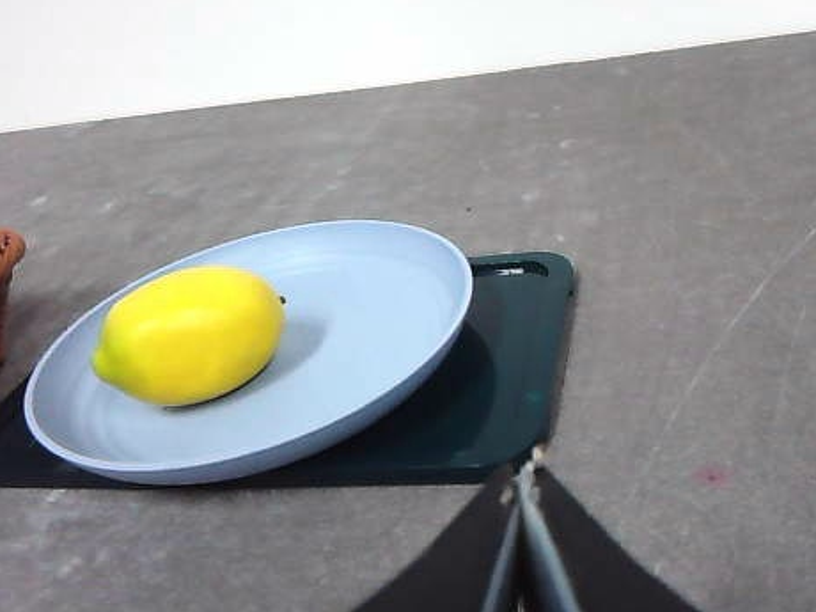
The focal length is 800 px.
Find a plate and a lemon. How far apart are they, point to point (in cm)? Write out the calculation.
Plate: pixel (375, 325), depth ≈ 39.3 cm
Lemon: pixel (190, 336), depth ≈ 33.5 cm
Difference across the image ≈ 6.6 cm
Depth difference = 39.3 − 33.5 = 5.8 cm
Straight-line distance = √(difference across the image² + depth difference²) = √(6.6² + 5.8²) = 8.8 cm
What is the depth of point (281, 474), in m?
0.323
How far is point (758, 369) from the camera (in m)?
0.335
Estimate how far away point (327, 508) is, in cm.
31.0
